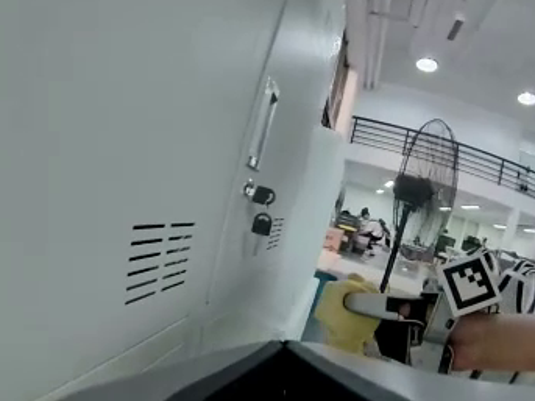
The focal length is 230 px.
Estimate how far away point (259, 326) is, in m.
0.548
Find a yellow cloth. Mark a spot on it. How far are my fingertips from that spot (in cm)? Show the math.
Where the fingertips would meet: at (293, 337), depth ≈ 11.0 cm
Yellow cloth: at (347, 330), depth ≈ 30.7 cm
Forward = object depth - fingertip depth = 30.7 - 11.0 = 19.7 cm
Right of the fingertips ≈ 8.8 cm
Down from the fingertips ≈ 8.8 cm
Total distance = √(forward² + right² + down²) = √(19.7² + 8.8² + 8.8²) = 23.3 cm
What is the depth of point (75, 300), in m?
0.106
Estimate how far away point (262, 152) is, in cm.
28.8
